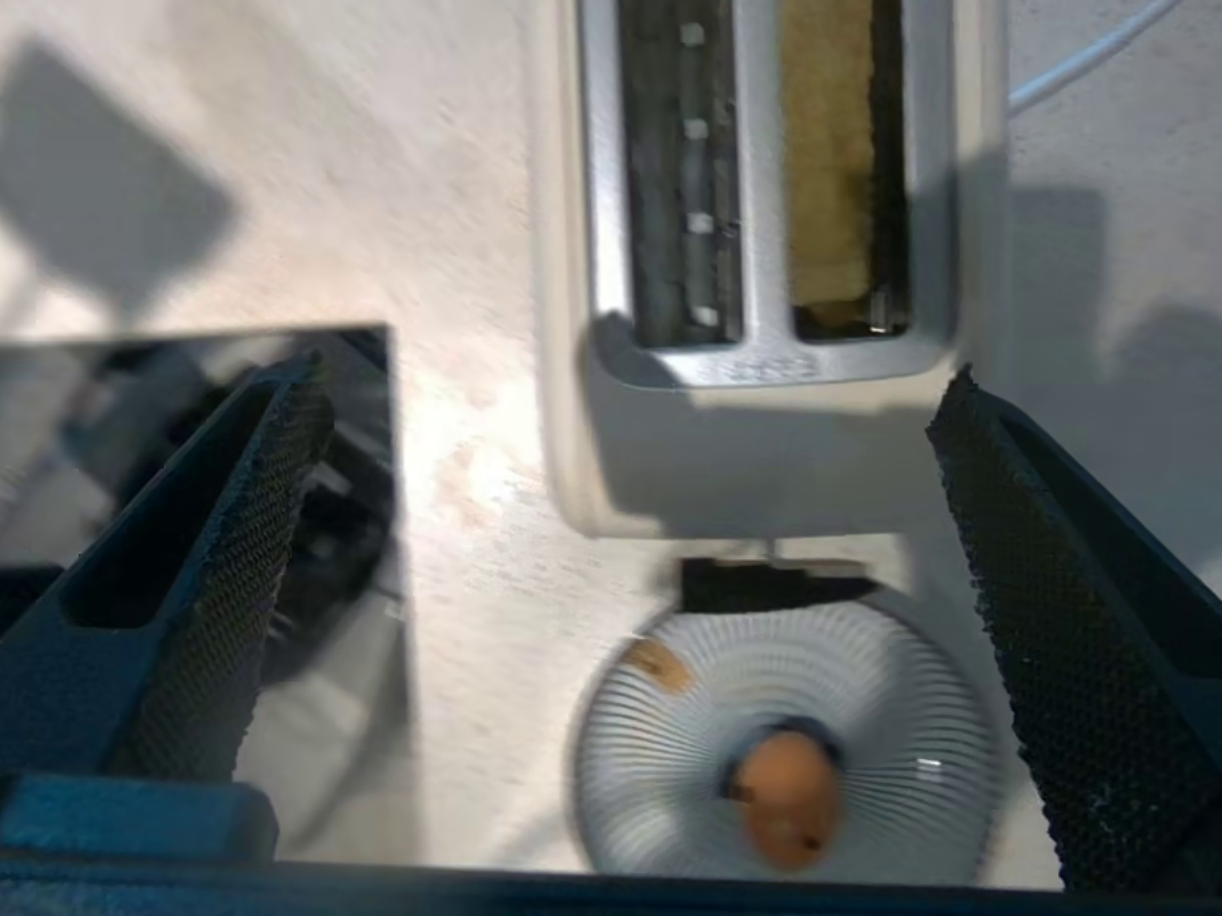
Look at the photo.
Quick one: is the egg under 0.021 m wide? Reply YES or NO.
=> NO.
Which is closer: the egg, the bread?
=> The bread.
